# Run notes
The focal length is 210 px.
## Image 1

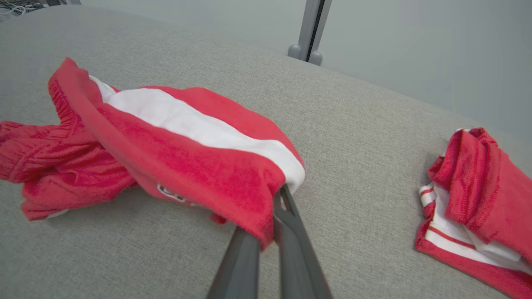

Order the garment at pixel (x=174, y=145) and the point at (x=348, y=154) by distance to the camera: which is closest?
The garment at pixel (x=174, y=145) is in front.

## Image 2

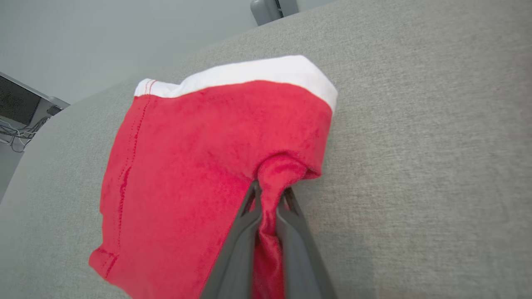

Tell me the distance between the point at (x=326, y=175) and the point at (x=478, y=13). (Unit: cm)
I'd say 17 cm.

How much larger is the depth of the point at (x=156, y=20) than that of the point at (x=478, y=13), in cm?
My estimate is 40 cm.

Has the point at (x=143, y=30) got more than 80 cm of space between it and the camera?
No

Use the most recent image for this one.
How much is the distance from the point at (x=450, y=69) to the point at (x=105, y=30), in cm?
Straight line: 80 cm.

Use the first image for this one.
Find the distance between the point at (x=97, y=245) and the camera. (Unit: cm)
Estimated at 16 cm.

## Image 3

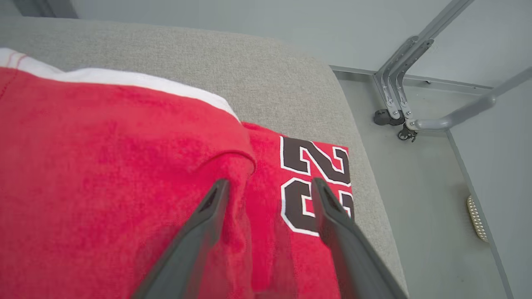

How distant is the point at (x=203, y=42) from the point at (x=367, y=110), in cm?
The distance is about 69 cm.

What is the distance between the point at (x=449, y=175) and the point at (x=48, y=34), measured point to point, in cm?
It's about 106 cm.

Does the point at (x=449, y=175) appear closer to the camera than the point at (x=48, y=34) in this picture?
No

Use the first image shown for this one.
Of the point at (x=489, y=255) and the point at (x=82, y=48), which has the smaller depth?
The point at (x=489, y=255), it seems.

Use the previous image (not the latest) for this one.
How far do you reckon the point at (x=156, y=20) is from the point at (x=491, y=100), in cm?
Best guess: 71 cm.

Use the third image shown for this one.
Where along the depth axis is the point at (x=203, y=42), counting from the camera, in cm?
Maybe 24 cm.

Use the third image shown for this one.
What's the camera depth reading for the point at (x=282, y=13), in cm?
Looks like 52 cm.

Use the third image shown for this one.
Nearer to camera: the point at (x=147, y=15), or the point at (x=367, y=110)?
The point at (x=147, y=15) is nearer the lens.

